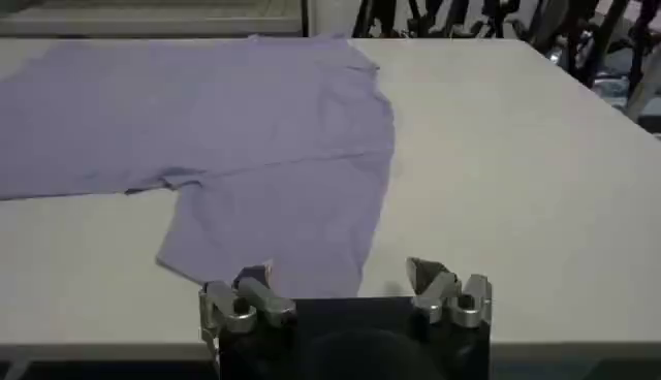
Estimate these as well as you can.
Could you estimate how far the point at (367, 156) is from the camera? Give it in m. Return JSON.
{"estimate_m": 0.360}

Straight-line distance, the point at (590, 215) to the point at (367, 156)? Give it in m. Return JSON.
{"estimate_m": 0.209}

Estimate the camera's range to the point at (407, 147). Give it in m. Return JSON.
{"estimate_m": 0.378}

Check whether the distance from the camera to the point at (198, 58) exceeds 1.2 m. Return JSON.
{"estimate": false}

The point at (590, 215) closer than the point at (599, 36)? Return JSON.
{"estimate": true}

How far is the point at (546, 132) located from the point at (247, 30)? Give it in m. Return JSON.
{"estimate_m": 0.875}

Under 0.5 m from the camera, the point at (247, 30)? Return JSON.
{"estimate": false}

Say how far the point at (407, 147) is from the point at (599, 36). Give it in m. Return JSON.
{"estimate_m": 1.156}

